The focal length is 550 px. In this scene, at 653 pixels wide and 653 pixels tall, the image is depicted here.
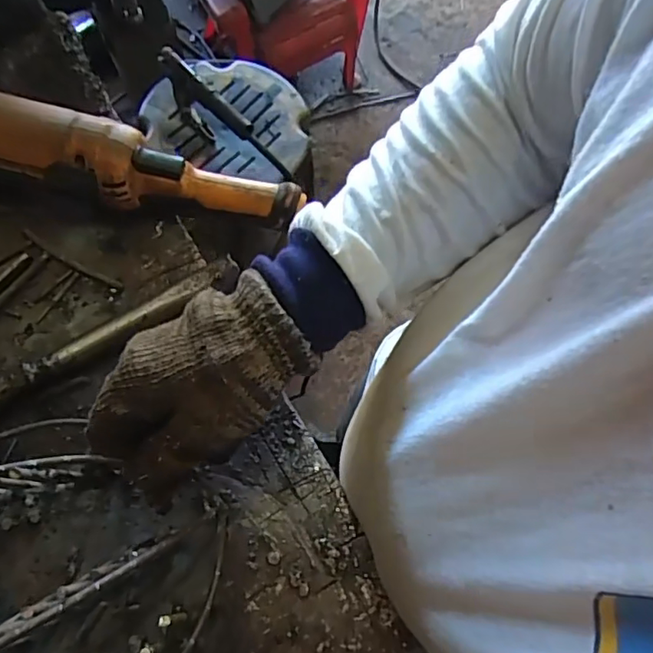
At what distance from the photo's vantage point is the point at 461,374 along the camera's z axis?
274 millimetres

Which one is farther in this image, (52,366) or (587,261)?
(52,366)

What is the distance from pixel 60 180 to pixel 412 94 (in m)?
1.508

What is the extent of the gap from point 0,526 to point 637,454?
14.93 inches

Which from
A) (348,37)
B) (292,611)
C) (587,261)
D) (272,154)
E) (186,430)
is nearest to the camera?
(587,261)

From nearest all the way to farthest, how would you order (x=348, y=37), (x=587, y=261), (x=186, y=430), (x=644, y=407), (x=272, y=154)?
(x=644, y=407) < (x=587, y=261) < (x=186, y=430) < (x=272, y=154) < (x=348, y=37)

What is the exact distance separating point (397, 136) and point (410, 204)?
0.047 metres

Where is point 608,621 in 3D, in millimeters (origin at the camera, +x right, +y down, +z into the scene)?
(96, 102, 192)

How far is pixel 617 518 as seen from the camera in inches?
7.76

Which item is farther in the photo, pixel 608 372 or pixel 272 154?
pixel 272 154

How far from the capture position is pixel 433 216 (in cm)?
32.6

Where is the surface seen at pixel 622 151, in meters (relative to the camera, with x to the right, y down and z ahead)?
(0.094, -0.055, 0.197)

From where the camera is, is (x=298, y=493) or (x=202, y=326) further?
(x=298, y=493)

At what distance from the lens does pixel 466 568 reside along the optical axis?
0.250 meters

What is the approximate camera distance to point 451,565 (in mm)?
259

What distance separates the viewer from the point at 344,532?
0.369 meters

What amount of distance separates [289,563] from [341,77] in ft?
5.186

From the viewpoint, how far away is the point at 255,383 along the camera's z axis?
292 millimetres

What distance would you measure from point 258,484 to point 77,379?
0.157 meters

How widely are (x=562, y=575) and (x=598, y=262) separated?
0.114 m

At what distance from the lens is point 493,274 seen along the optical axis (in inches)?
13.70

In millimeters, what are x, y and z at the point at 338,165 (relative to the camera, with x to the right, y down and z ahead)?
(24, -435, 1588)

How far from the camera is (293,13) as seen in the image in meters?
1.459
